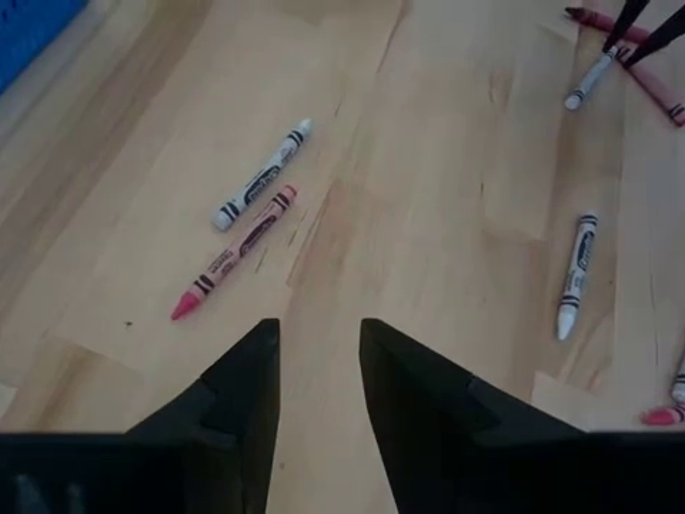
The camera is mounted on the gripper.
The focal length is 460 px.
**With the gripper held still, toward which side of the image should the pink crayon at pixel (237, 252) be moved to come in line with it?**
right

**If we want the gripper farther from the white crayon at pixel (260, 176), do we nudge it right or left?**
right

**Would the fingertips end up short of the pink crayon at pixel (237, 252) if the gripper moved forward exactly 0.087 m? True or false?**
true

